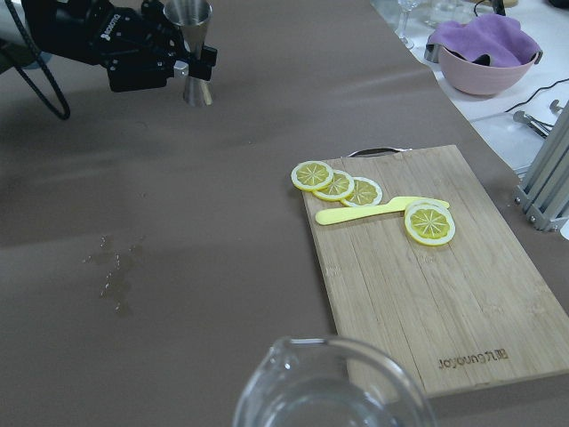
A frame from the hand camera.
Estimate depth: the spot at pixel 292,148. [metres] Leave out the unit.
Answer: 0.63
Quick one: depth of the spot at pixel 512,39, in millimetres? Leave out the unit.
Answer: 862
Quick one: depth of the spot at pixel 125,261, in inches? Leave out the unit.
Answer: 20
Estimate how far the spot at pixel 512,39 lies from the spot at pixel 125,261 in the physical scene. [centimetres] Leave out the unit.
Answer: 87
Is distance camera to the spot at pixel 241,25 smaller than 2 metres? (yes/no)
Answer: Yes
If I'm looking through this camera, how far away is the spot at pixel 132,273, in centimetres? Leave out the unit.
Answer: 49
